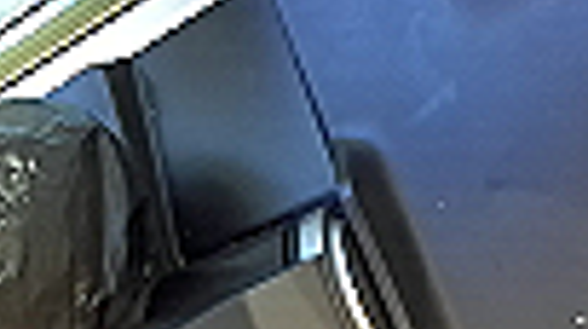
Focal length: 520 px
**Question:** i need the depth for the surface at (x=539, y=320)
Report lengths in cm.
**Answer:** 34.9 centimetres

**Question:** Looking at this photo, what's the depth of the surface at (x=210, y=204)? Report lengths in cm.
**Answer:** 50.2 centimetres

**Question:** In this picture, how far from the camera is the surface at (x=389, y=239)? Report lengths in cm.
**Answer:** 39.0 centimetres

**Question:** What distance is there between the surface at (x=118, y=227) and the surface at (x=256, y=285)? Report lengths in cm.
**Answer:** 12.4 centimetres

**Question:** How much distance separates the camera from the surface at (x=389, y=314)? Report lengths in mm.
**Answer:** 362 millimetres

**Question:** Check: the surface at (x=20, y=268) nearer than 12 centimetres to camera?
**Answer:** no

